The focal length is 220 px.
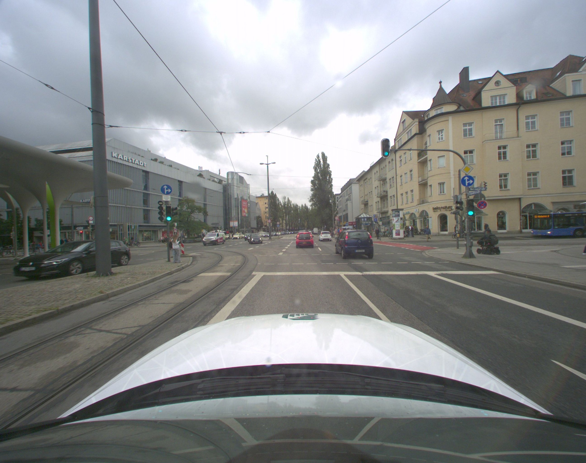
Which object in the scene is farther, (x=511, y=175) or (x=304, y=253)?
(x=511, y=175)

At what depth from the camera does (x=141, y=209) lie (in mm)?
52428

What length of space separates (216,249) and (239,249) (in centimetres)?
264

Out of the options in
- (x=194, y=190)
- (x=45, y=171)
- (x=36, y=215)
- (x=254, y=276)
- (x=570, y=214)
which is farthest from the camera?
(x=194, y=190)

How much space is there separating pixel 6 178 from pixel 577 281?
99.4ft

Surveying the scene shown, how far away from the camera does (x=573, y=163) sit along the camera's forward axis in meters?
28.3

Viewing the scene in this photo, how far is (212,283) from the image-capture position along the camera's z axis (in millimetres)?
6689

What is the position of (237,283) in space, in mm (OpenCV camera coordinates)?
(-1763, 1554, 6497)

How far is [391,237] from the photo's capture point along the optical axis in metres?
30.6

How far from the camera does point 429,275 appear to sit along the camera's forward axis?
7.43 metres

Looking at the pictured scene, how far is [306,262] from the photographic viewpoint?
1077 centimetres

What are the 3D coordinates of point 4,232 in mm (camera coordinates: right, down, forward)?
(-59053, 493, 44299)

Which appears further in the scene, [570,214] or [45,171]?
[570,214]

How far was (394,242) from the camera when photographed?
80.8 feet

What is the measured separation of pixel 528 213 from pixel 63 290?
4413 centimetres

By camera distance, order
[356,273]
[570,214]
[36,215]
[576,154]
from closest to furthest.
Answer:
[356,273] → [570,214] → [576,154] → [36,215]

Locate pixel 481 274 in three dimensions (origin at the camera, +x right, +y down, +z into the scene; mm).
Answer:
(6233, 1490, 7417)

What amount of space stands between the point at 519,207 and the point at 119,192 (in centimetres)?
7094

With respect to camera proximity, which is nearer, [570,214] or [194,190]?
[570,214]

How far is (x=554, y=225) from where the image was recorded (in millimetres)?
24337

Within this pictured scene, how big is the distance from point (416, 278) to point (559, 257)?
860 centimetres

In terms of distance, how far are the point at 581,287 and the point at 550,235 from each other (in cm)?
3108

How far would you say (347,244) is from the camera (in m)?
11.4
